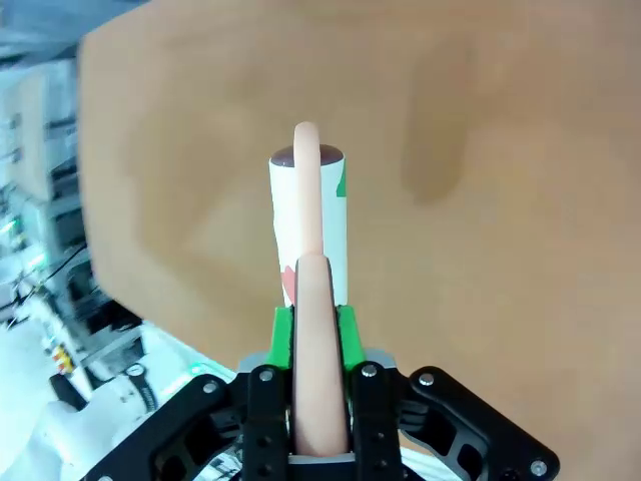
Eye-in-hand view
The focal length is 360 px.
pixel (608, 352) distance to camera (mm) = 268
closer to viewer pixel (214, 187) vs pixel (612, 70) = pixel (612, 70)
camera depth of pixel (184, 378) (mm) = 790
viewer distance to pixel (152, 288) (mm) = 633
